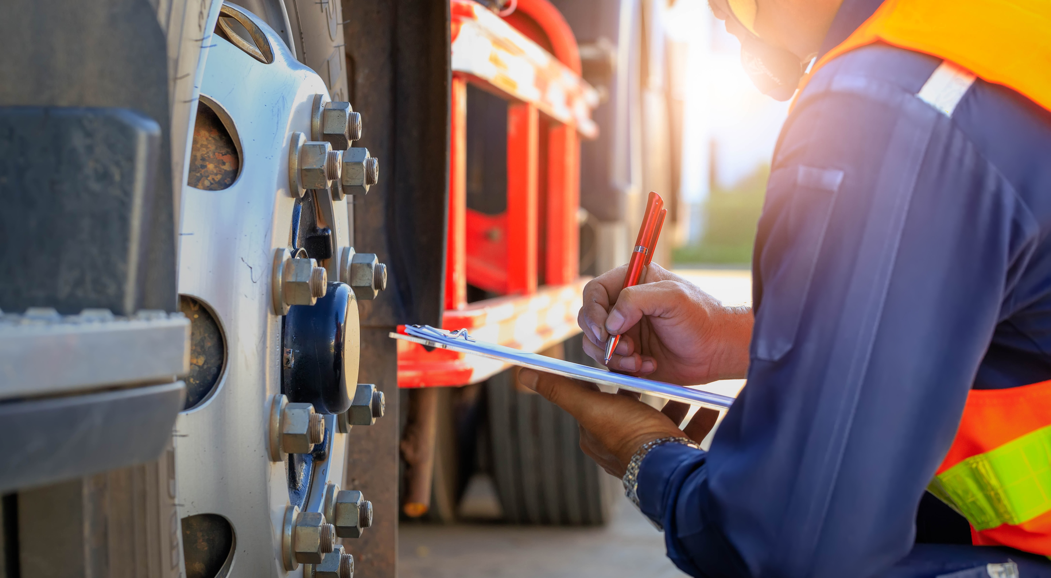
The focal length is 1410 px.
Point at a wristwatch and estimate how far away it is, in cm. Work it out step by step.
Pixel: (638, 461)
Edge pixels: (627, 498), (670, 436)
Apparent size = √((670 - 627)² + (498 - 436)²) = 75 px
Real size ≈ 5.6 cm
Depth = focal length · real size / apparent size = 1410 · 5.6 / 75 = 105.3 cm
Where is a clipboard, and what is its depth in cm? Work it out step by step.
Pixel: (557, 366)
Edge pixels: (390, 334), (727, 404)
Apparent size = √((727 - 390)² + (404 - 334)²) = 344 px
Real size ≈ 27.2 cm
Depth = focal length · real size / apparent size = 1410 · 27.2 / 344 = 111.5 cm
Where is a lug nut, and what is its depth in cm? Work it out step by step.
Pixel: (295, 281)
Edge pixels: (280, 314), (307, 258)
Apparent size = √((307 - 280)² + (314 - 258)²) = 62 px
Real size ≈ 4.5 cm
Depth = focal length · real size / apparent size = 1410 · 4.5 / 62 = 102.3 cm
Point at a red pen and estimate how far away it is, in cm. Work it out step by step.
Pixel: (641, 252)
Edge pixels: (605, 361), (658, 195)
Apparent size = √((658 - 605)² + (361 - 195)²) = 174 px
Real size ≈ 15.7 cm
Depth = focal length · real size / apparent size = 1410 · 15.7 / 174 = 127.2 cm
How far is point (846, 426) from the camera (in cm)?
90.3
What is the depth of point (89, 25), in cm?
80.8
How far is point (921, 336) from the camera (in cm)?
89.9
